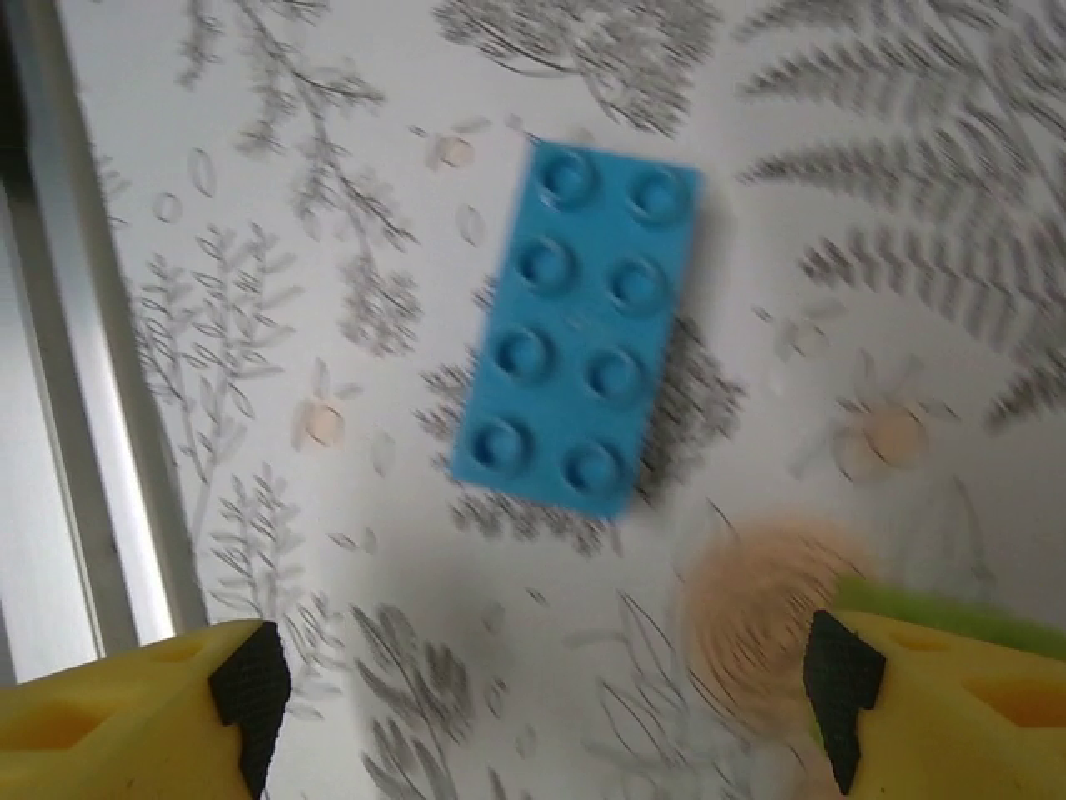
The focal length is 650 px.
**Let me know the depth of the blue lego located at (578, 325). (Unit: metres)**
About 0.113 metres.

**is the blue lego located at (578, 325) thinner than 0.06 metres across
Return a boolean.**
true

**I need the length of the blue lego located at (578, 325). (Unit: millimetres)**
It's 62 millimetres long.

